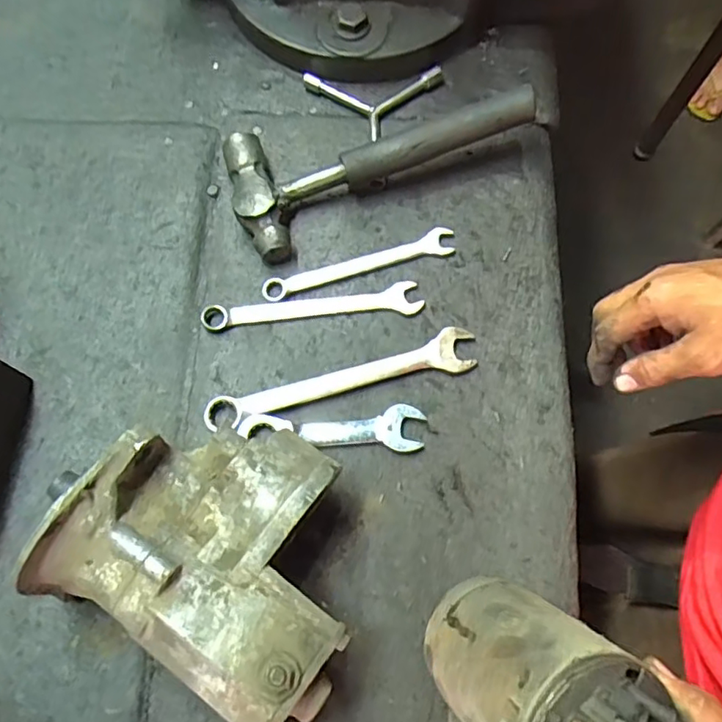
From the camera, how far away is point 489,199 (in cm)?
48.6

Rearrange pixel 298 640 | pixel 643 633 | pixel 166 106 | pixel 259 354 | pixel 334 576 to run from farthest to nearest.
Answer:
pixel 643 633, pixel 166 106, pixel 259 354, pixel 334 576, pixel 298 640

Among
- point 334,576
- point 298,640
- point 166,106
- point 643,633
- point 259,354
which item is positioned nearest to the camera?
point 298,640

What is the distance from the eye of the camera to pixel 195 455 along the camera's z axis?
1.105ft

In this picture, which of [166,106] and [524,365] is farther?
[166,106]

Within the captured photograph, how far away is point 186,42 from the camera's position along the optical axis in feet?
1.746

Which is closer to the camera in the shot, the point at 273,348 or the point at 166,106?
the point at 273,348

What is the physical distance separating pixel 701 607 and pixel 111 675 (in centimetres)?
43.2

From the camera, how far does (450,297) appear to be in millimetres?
460

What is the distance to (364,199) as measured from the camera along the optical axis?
0.482 metres

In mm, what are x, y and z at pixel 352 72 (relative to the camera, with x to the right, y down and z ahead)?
(-7, -251, 504)

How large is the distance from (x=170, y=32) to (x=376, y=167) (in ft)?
0.839

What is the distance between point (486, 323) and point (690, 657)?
32.0 cm

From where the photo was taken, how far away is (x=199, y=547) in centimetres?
32.0

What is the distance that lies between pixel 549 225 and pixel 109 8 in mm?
456

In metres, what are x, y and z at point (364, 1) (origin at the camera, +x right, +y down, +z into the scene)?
(0.003, -0.310, 0.499)

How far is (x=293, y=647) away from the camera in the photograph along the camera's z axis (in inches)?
11.96

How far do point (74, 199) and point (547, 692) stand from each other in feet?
1.566

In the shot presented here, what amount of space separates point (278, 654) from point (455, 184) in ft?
1.230

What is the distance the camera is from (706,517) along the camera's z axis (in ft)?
1.522

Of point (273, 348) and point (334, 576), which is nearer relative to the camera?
point (334, 576)

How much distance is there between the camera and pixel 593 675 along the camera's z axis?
257 mm

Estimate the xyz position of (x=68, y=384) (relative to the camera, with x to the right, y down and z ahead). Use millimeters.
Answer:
(-215, 17, 426)
